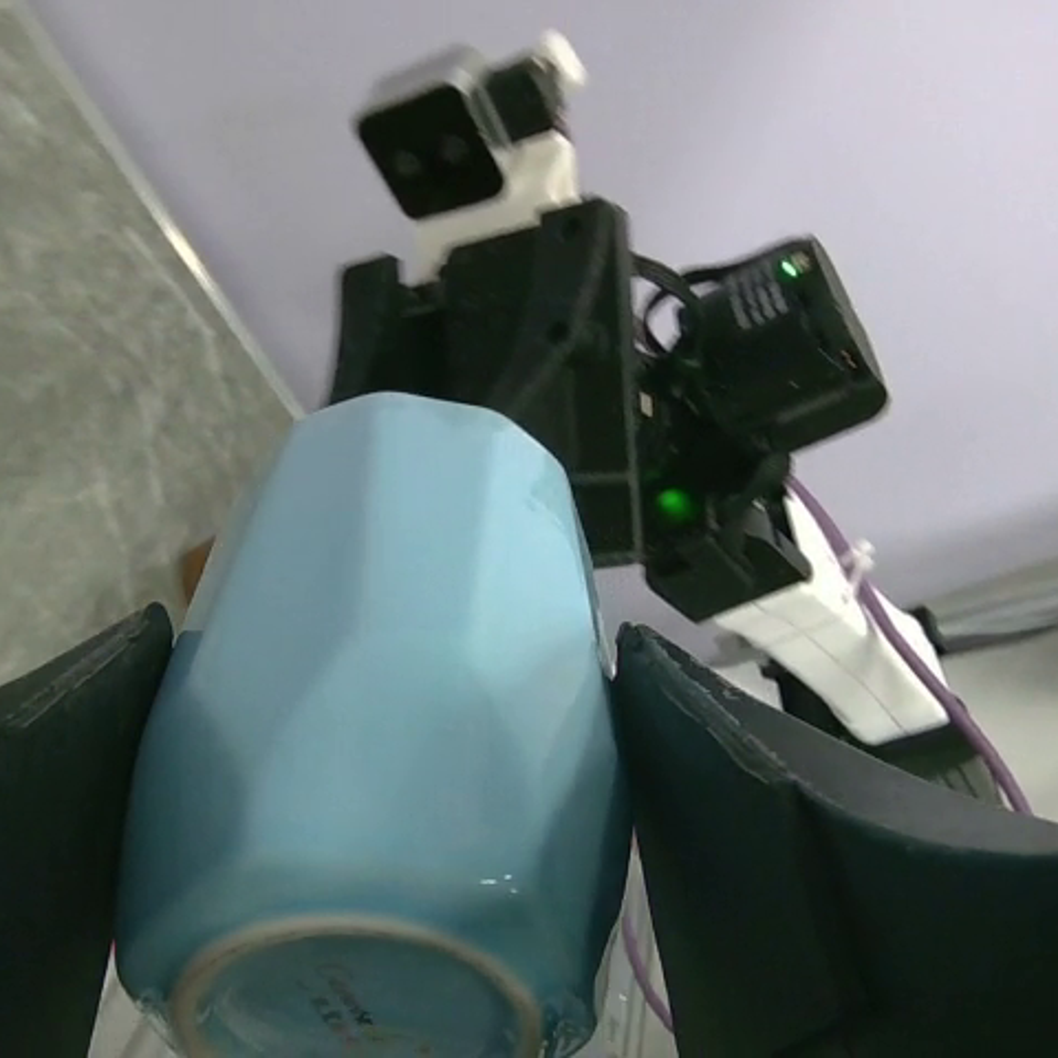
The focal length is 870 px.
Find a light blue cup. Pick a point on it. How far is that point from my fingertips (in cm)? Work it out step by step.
Where the fingertips would meet: at (396, 637), depth ~ 14.9 cm
Light blue cup: at (378, 832), depth ~ 9.9 cm
Ahead = object depth - fingertip depth = 9.9 - 14.9 = -5.0 cm
Right of the fingertips ~ 0.0 cm
Down from the fingertips ~ 1.6 cm
Straight-line distance = sqrt(ahead**2 + right**2 + down**2) = sqrt((-5.0)**2 + 0.0**2 + 1.6**2) = 5.2 cm
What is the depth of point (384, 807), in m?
0.101
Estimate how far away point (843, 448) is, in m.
0.720
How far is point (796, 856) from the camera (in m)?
0.072
